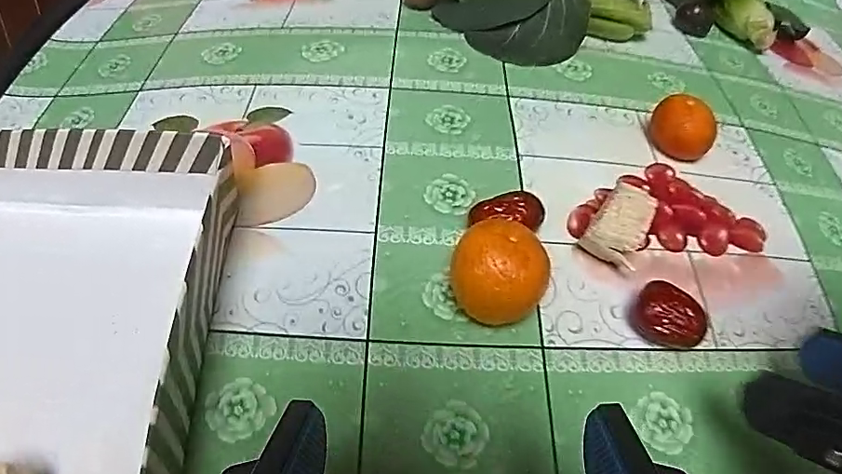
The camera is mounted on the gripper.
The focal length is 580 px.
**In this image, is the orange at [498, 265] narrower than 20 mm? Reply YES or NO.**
NO

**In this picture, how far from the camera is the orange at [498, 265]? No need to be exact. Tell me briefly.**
Maybe 175 mm.

